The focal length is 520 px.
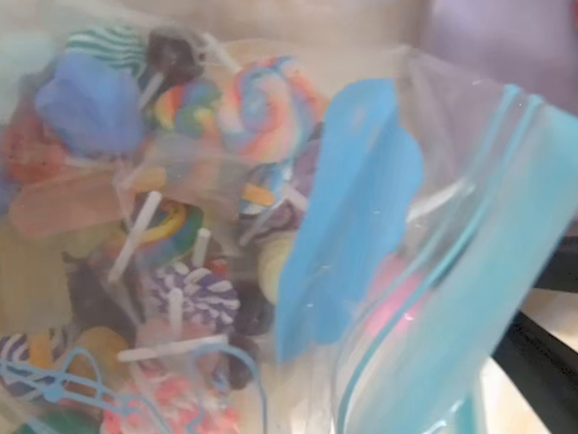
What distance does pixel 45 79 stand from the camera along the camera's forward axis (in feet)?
0.459

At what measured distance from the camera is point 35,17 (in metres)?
0.142

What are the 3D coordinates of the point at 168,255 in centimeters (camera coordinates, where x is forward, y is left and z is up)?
(13.3, 2.9, -0.9)

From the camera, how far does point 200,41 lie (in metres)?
0.149

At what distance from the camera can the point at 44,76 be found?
0.461 feet

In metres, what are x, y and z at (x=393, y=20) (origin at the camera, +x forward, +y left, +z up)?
(0.164, -0.035, 0.060)

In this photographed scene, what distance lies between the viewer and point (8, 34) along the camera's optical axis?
141 millimetres

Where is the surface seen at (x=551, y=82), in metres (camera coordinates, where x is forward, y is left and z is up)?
(0.178, -0.095, 0.046)

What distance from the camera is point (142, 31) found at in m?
0.146

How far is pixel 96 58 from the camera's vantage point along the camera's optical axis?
140 millimetres

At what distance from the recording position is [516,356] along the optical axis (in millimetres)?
152

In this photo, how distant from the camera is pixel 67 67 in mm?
139
